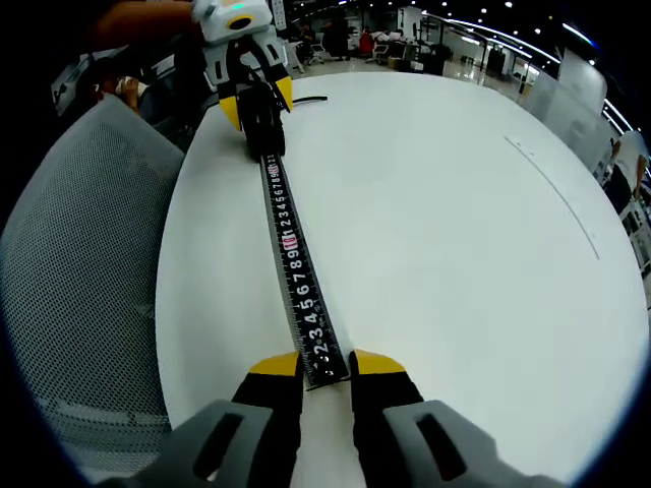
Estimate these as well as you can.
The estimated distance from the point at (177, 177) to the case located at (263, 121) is 0.19 meters.
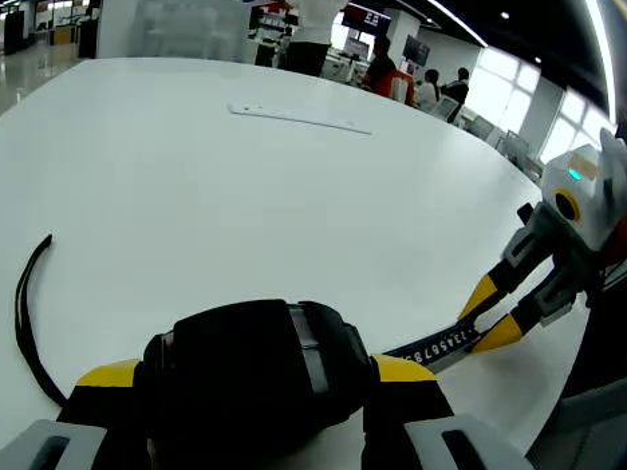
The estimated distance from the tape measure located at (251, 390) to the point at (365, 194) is 0.28 meters.
